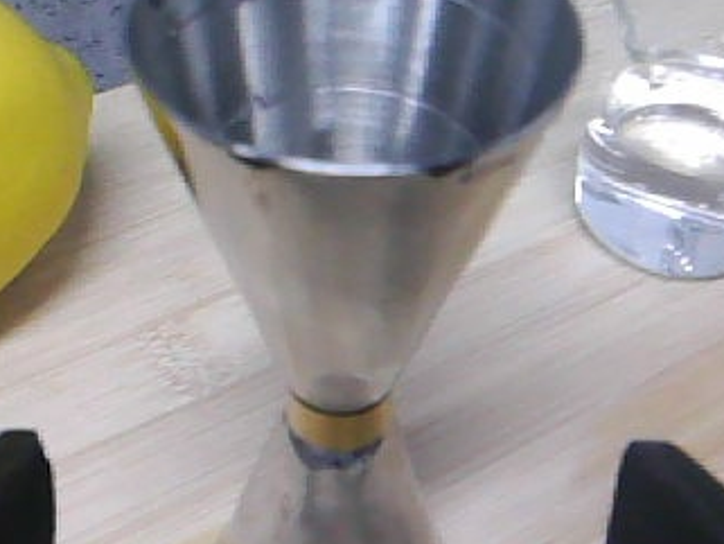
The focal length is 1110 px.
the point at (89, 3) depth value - 34.0 cm
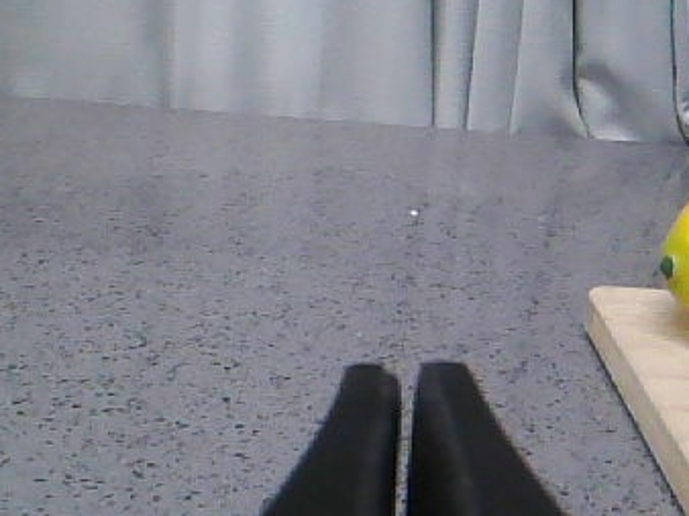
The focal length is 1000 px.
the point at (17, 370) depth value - 37.1 cm
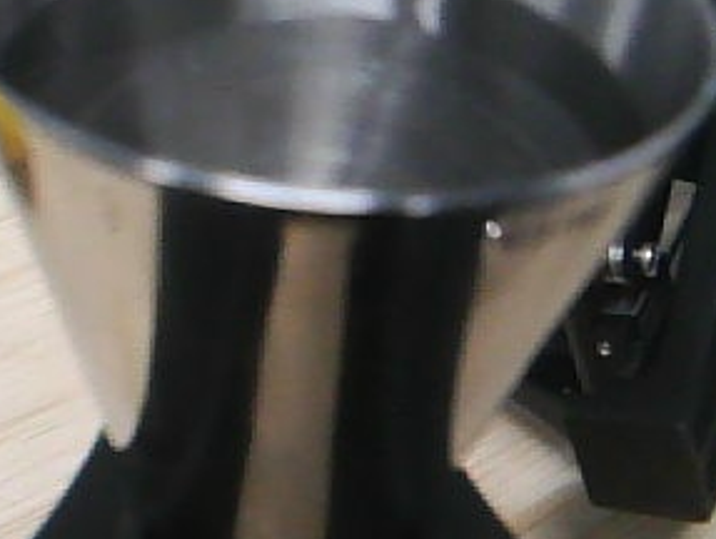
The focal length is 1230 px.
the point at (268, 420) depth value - 7.2 cm
